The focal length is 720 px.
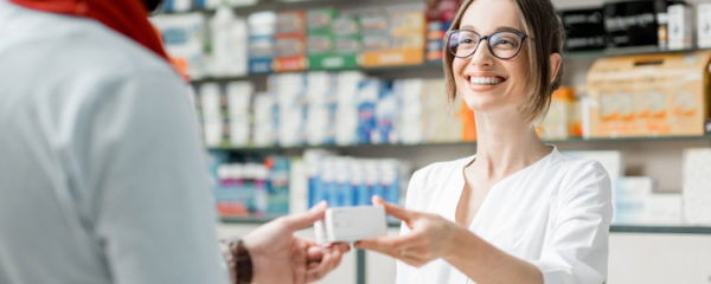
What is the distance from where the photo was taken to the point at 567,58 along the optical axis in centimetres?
380

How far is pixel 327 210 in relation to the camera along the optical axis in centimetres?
130

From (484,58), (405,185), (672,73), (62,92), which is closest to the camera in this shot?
(62,92)

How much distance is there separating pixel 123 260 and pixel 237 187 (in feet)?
12.0

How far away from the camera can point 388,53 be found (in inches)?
160

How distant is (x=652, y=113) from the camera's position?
11.4ft

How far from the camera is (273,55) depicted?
171 inches

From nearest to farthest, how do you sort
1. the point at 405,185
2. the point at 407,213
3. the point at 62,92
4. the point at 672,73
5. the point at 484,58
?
the point at 62,92
the point at 407,213
the point at 484,58
the point at 672,73
the point at 405,185

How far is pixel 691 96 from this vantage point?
337 centimetres

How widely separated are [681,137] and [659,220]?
16.5 inches

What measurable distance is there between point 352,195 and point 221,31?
1333mm

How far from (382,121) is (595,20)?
1243 millimetres

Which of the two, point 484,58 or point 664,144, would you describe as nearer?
point 484,58

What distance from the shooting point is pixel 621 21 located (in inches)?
139

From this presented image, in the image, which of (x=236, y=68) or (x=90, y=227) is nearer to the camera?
(x=90, y=227)

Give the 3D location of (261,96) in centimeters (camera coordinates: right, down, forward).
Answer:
(-56, -27, 430)

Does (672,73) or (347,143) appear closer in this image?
(672,73)

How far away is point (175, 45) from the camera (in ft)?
14.9

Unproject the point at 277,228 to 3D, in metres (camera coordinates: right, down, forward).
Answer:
(-0.14, 0.16, 1.29)

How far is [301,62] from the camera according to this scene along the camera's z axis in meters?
4.26

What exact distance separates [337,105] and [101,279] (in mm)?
3410

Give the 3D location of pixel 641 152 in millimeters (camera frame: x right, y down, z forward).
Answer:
(1518, 53, 3811)

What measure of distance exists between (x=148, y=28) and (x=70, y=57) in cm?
12
